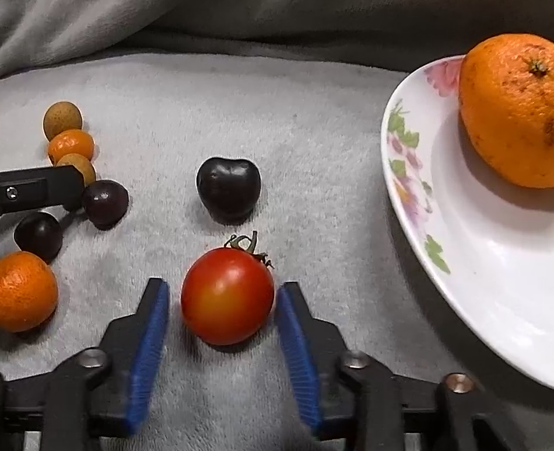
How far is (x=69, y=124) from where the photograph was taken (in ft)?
0.617

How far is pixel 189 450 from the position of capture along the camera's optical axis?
0.103m

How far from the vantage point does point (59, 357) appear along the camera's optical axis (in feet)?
0.403

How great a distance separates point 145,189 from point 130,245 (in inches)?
1.29

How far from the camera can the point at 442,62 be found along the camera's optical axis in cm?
16.4

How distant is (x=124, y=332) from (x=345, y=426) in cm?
6.0

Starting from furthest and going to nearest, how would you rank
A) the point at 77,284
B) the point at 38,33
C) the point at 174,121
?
the point at 38,33, the point at 174,121, the point at 77,284

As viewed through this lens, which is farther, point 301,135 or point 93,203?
point 301,135

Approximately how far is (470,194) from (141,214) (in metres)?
0.155

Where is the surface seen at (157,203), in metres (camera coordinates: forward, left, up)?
(0.166, 0.057, 0.010)

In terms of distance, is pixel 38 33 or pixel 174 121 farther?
pixel 38 33

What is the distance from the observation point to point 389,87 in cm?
20.0

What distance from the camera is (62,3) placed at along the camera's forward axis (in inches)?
9.14

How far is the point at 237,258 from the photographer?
119 millimetres

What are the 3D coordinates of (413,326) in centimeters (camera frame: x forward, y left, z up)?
(12.5, -5.2, -3.8)

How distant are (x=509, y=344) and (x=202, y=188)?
0.132 m

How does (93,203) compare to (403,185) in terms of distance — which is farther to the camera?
(93,203)

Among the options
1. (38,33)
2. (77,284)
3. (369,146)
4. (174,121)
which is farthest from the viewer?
(38,33)

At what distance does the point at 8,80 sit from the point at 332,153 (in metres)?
0.334

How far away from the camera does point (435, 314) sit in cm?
12.6

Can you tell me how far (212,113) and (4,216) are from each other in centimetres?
14.3

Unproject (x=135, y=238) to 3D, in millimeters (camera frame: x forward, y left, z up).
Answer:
(156, 64, -6)

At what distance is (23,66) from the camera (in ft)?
0.892
